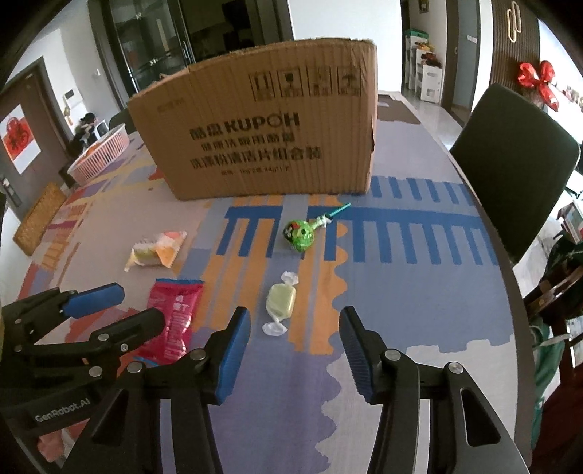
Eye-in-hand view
Is the spot at column 407, row 287 more distant from the camera than 80 millimeters? Answer yes or no.

yes

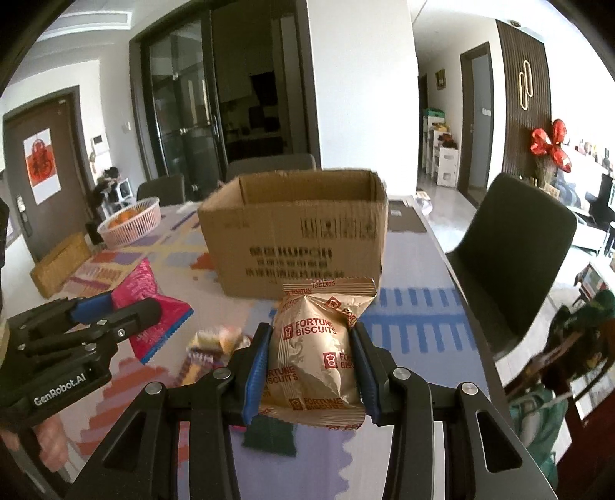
Is the spot at column 491, row 206 more distant from the camera than 900 millimeters? Answer yes or no.

no

